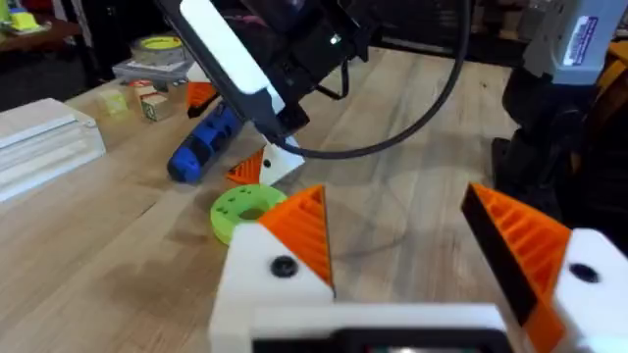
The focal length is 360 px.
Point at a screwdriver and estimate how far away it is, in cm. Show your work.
Location: (201, 147)
Edges: (190, 133), (217, 155)
Span in pixels = √((217 - 190)² + (155 - 133)²) = 35 px
Physical span ≈ 4.4 cm
Depth = focal length · physical span / span in pixels = 360 · 4.4 / 35 = 45.3 cm
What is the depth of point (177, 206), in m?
0.415
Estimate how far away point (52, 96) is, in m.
2.601
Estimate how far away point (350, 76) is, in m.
0.762
